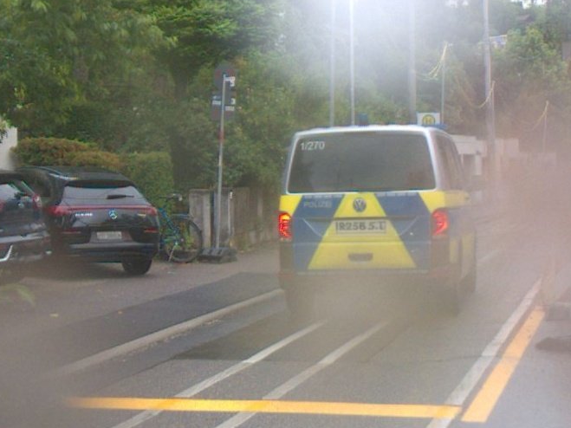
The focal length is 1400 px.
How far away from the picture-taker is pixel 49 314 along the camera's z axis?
14741mm

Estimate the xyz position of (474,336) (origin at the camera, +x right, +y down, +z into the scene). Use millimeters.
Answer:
(1757, 1085, 13107)

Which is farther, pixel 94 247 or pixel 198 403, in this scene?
pixel 94 247

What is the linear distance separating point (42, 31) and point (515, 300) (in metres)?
6.42

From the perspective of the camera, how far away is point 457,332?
1316cm

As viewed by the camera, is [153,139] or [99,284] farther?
[153,139]

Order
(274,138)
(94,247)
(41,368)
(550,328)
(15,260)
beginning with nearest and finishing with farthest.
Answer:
(41,368)
(550,328)
(15,260)
(94,247)
(274,138)

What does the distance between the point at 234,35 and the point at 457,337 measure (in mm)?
13950

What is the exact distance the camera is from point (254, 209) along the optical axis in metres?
26.4

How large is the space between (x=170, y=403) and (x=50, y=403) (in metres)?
0.82

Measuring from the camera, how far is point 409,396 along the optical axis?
31.4 feet

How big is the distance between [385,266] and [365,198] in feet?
2.19

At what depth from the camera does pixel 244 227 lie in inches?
1011

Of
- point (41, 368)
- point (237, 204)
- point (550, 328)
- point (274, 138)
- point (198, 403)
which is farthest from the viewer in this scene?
point (274, 138)

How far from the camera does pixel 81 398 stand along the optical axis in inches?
384

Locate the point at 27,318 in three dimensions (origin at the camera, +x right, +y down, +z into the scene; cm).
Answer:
(-261, 100, 1418)

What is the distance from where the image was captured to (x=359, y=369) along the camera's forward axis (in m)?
10.9

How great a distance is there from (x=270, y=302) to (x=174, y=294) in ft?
4.60

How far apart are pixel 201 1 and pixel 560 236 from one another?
14978 millimetres

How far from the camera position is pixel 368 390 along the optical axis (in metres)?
9.86

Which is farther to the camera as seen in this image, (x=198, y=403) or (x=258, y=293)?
(x=258, y=293)

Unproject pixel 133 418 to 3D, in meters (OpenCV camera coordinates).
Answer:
(-0.96, 1.23, 8.91)

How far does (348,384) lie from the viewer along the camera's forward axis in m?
10.1
